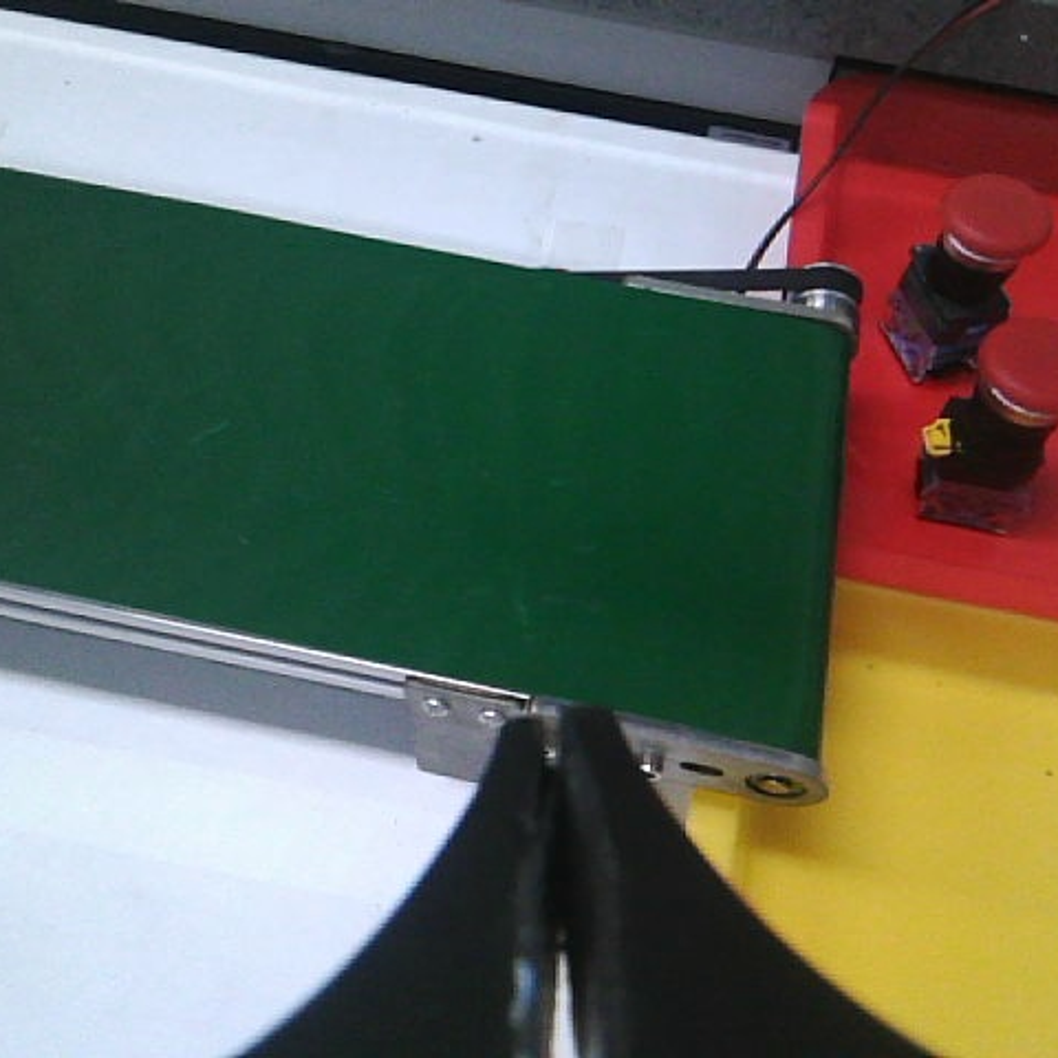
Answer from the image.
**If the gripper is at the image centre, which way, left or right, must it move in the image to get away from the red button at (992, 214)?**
left

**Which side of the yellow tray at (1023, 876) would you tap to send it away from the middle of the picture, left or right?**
left

